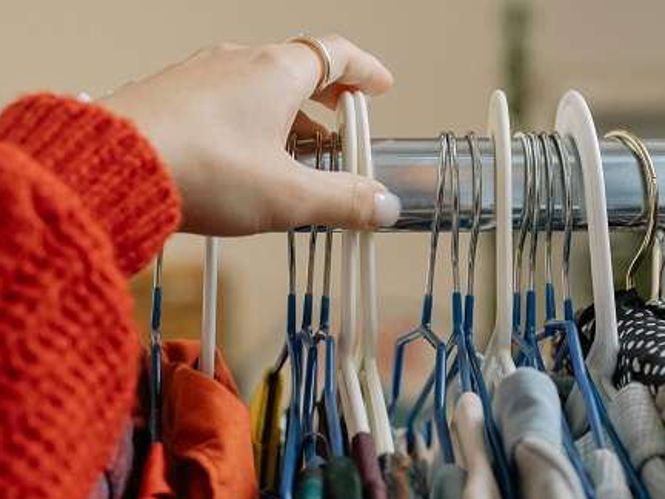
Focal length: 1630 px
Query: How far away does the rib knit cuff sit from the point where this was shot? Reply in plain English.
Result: Around 65.7 cm.
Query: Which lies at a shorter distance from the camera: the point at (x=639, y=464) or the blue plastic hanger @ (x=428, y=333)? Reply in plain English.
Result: The point at (x=639, y=464) is nearer the lens.
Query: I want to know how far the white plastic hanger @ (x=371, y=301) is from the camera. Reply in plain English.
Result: It's roughly 81.8 cm from the lens.
